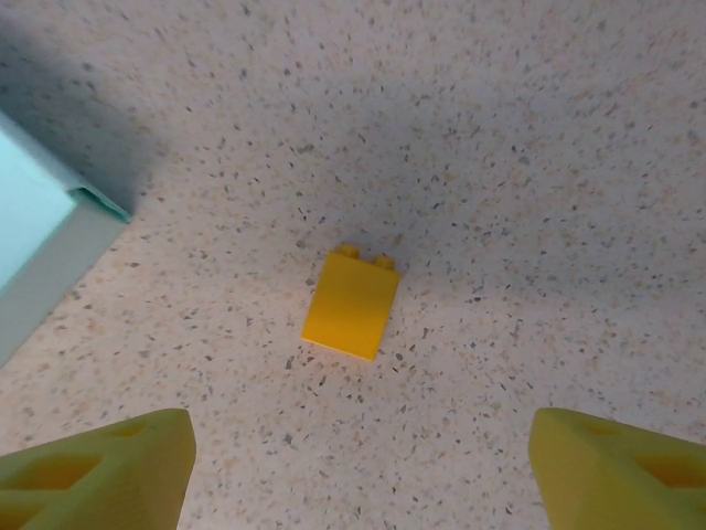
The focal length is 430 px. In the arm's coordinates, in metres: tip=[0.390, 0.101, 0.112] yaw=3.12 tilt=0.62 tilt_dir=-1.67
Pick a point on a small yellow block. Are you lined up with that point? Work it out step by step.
Small yellow block: at (351, 303)
Going straight down, the gripper lands at: (349, 384)
Offset right in the image ≈ 0.000 m
Offset up in the image ≈ 0.034 m
Image right, in the arm's axes = (cos(yaw), sin(yaw)) = (cos(3.12), sin(3.12)) = (-1.000, 0.022)
Image up, in the arm's axes = (-sin(yaw), cos(yaw)) = (-0.022, -1.000)
Move = offset right · image right + offset up · image up = 0.000 · (-1.000, 0.022) + 0.034 · (-0.022, -1.000) = (-0.001, -0.034) m
Target = tip + move = (0.390, 0.101) + (-0.001, -0.034) = (0.389, 0.067) m
Length of the move = √((-0.001)² + (-0.034)²) = 0.034 m
Lined up (within 0.02 m)? 0.034 ≥ 0.02, so no
